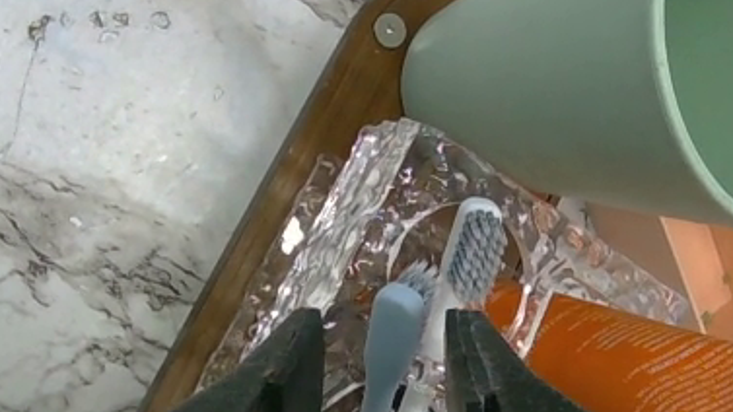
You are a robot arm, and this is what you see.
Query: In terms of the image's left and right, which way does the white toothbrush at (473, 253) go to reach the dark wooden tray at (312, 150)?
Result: Left
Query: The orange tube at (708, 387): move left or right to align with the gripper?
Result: Left
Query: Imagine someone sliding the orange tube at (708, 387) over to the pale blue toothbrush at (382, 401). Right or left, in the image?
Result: Left
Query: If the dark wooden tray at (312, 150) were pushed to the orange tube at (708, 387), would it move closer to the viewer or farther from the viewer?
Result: Closer
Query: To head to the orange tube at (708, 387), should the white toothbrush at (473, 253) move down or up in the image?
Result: Down
